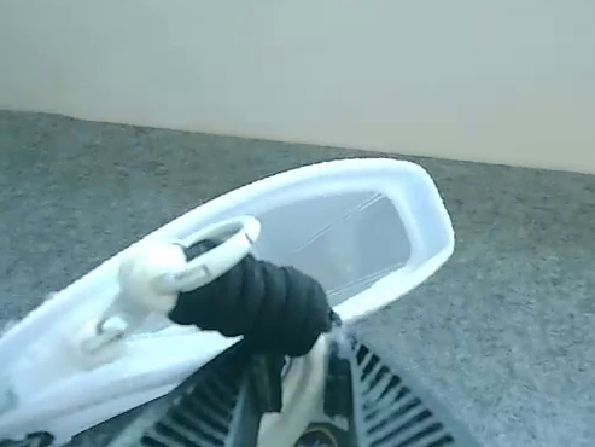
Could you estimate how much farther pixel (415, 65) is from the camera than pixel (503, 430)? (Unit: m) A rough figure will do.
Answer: ~0.17 m
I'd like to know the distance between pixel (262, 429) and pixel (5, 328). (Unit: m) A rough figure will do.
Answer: ~0.28 m
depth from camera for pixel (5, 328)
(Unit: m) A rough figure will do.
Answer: ~0.35 m
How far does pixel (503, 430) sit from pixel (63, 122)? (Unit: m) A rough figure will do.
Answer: ~0.48 m
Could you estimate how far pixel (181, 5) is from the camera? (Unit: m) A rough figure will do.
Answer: ~0.47 m
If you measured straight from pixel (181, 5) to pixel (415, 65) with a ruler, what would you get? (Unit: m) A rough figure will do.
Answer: ~0.20 m
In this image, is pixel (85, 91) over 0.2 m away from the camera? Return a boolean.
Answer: True
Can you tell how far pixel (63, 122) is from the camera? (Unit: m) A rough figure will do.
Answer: ~0.55 m
